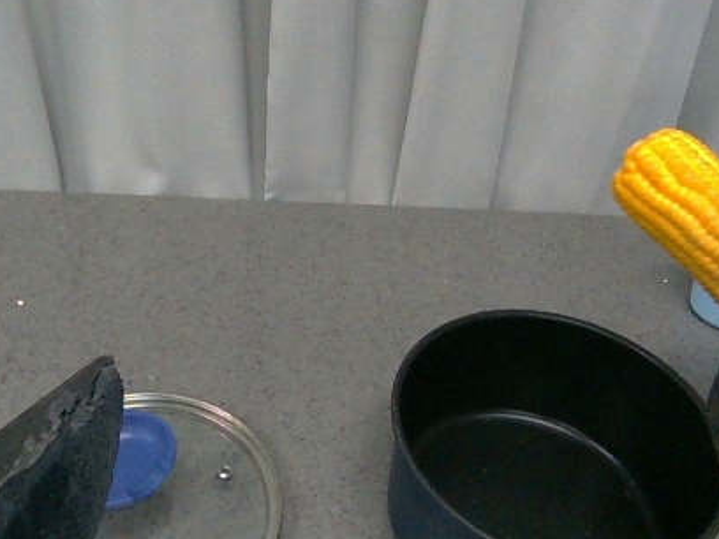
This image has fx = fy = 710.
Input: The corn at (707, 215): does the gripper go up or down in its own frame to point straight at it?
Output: Down
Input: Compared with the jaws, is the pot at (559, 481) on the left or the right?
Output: Right
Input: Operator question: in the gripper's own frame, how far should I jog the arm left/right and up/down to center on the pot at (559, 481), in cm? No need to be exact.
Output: Right 12 cm, down 26 cm
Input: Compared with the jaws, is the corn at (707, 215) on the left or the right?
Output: Right
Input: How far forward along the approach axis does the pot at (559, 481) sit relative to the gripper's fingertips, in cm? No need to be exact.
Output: ~22 cm
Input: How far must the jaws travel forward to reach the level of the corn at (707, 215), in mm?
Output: ~171 mm
